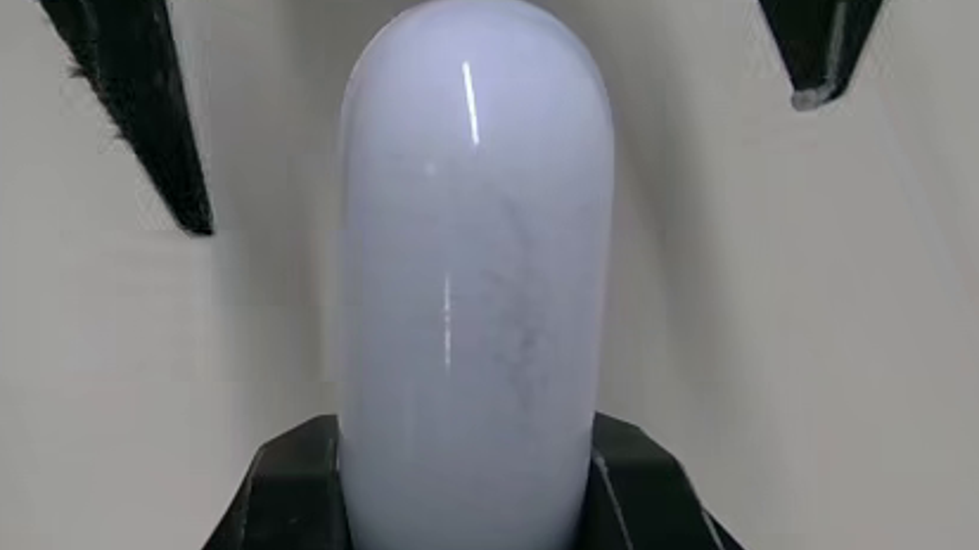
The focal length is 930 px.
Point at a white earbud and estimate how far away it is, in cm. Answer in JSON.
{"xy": [475, 112], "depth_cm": 6.7}
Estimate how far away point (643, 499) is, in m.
0.07
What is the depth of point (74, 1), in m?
0.08
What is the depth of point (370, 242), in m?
0.07
